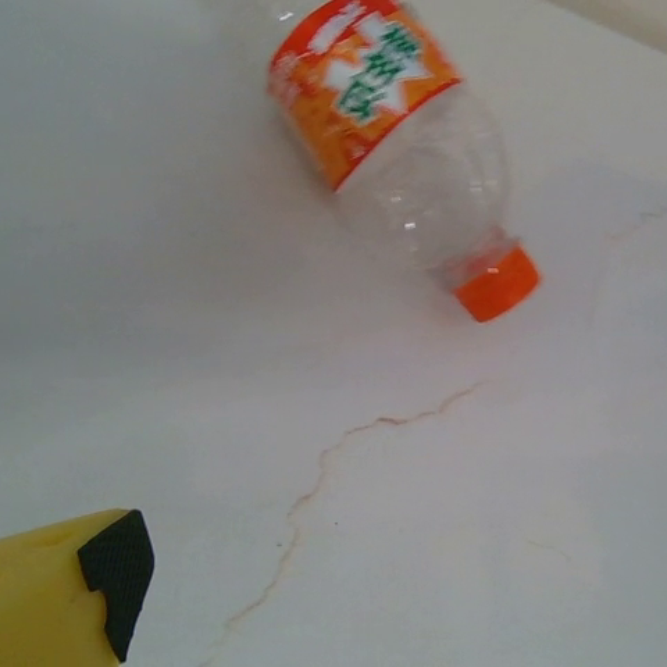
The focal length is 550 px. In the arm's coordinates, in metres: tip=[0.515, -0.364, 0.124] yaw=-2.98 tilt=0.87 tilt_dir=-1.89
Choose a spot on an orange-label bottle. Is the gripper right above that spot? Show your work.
Orange-label bottle: at (389, 125)
Going straight down, the gripper lands at: (276, 521)
Offset right in the image ≈ 0.011 m
Offset up in the image ≈ 0.113 m
Image right, in the arm's axes = (cos(yaw), sin(yaw)) = (cos(-2.98), sin(-2.98)) = (-0.987, -0.161)
Image up, in the arm's axes = (-sin(yaw), cos(yaw)) = (0.161, -0.987)
Move = offset right × image right + offset up × image up = 0.011 × (-0.987, -0.161) + 0.113 × (0.161, -0.987) = (0.007, -0.113) m
New position = tip + move = (0.515, -0.364) + (0.007, -0.113) = (0.522, -0.477) m
Length of the move = √(0.007² + (-0.113)²) = 0.113 m
Lined up (within 0.02 m)? 0.113 ≥ 0.02, so no
